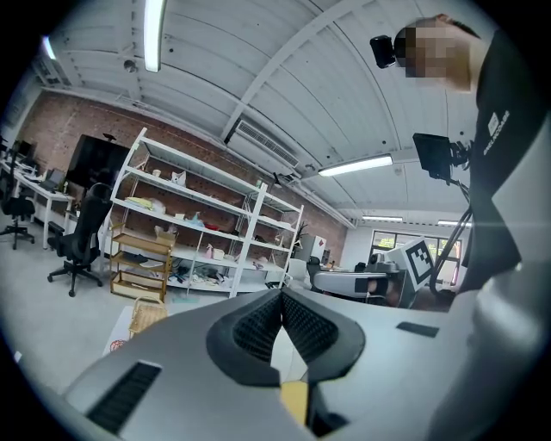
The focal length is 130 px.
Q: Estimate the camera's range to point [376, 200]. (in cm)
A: 301.2 cm
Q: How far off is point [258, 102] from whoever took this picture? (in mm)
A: 1430 mm
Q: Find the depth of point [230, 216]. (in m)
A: 2.393 m
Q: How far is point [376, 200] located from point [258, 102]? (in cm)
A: 353.5 cm
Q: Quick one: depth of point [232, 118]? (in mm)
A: 1568 mm
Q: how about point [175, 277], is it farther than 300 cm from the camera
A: No
